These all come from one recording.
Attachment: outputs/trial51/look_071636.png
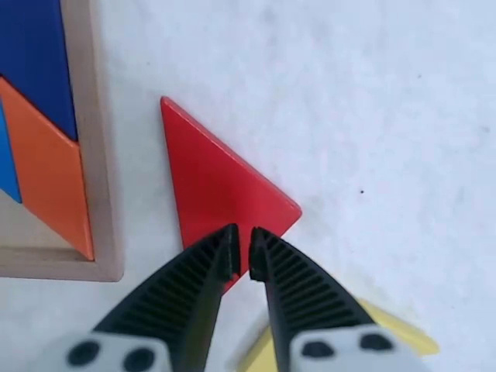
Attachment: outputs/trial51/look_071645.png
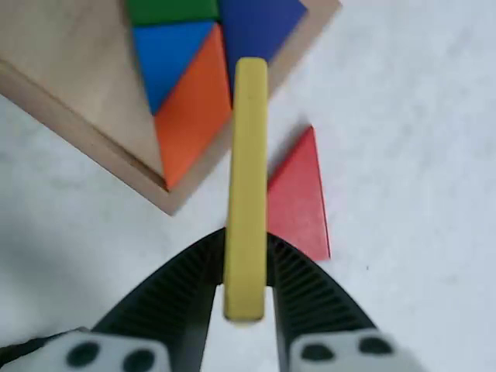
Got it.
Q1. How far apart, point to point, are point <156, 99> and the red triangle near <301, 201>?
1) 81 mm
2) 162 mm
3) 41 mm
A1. 1) 81 mm

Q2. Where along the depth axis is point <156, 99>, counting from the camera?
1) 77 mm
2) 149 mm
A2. 2) 149 mm

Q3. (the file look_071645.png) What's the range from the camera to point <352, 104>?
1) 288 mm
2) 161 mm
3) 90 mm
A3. 2) 161 mm

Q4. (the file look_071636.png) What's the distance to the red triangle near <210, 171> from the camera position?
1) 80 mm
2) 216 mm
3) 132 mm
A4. 3) 132 mm

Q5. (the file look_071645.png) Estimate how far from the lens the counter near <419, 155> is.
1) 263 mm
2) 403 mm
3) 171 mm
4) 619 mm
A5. 3) 171 mm

